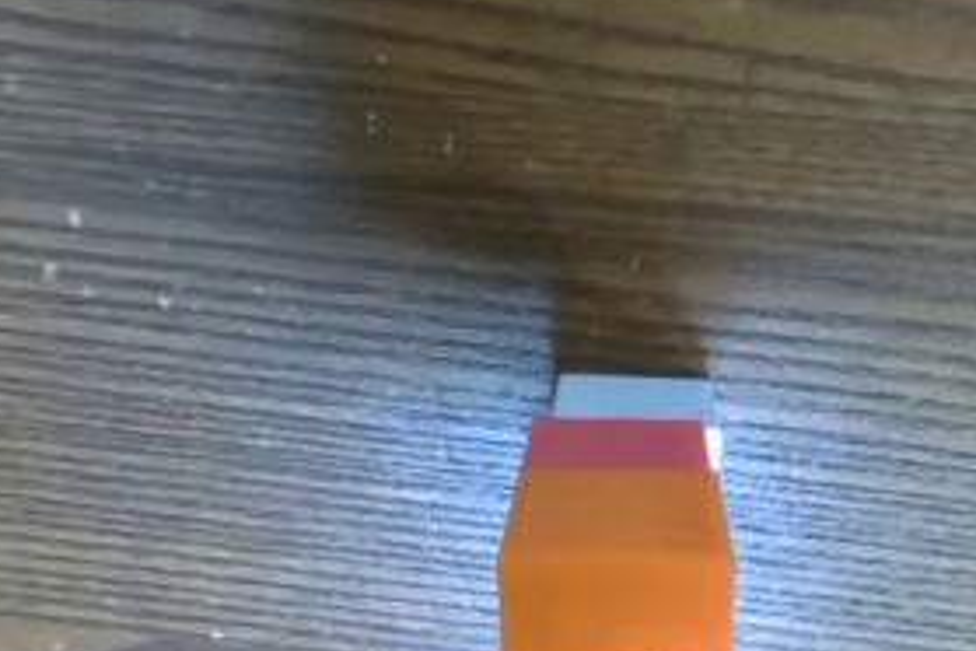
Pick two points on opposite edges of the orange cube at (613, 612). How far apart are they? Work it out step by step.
Physical size ≈ 2.6 cm
Opposite edges: (501, 612), (732, 612)
Size in the image = 732 - 501 = 231 px
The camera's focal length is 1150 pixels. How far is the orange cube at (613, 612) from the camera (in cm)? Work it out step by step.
Distance from the camera = focal length * physical size / size in the image = 1150 * 2.6 / 231 = 12.9 cm
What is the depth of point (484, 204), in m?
0.188
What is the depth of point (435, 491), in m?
0.207
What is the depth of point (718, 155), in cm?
18.2
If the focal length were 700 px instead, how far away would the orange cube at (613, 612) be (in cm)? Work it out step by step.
Distance from the camera = focal length * physical size / size in the image = 700 * 2.6 / 231 = 7.9 cm
